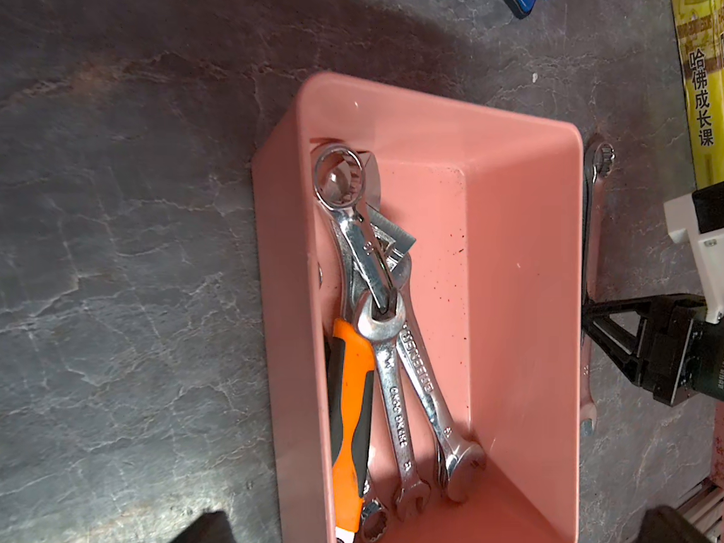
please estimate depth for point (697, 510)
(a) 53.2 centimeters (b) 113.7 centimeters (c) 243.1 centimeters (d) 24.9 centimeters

(a) 53.2 centimeters

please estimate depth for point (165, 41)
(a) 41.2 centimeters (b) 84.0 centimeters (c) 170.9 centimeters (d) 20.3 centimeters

(d) 20.3 centimeters

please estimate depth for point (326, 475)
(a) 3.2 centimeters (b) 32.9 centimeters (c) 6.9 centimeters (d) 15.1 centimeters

(d) 15.1 centimeters

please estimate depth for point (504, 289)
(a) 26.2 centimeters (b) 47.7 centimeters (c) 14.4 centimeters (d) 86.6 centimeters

(a) 26.2 centimeters

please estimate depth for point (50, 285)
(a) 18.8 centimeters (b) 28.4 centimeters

(a) 18.8 centimeters

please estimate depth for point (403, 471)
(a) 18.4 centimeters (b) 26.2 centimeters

(b) 26.2 centimeters

